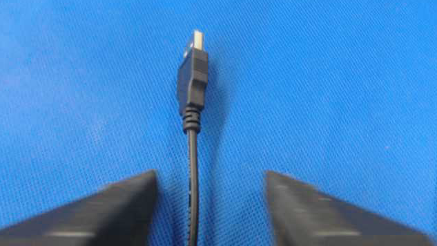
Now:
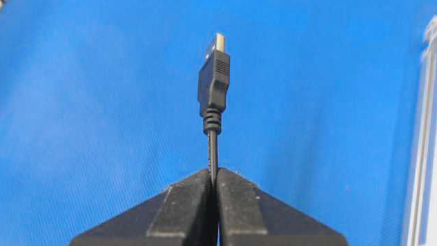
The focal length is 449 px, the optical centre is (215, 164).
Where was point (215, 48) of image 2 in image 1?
moved
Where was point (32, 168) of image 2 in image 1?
out of view
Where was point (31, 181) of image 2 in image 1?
out of view
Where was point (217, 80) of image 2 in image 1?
moved
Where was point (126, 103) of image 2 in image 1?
[109, 49]
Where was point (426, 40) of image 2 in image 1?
out of view
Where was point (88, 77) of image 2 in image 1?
[62, 19]
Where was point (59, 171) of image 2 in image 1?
[21, 126]
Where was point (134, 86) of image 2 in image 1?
[119, 29]
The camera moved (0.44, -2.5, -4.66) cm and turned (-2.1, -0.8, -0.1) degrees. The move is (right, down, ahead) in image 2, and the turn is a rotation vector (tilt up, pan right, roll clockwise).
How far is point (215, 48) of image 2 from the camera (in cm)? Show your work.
In image 1: it moved, so can't triangulate
Depth by eye: about 16.2 cm
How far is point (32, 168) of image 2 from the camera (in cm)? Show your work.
In image 1: out of view, so can't triangulate
Depth by eye: about 22.4 cm
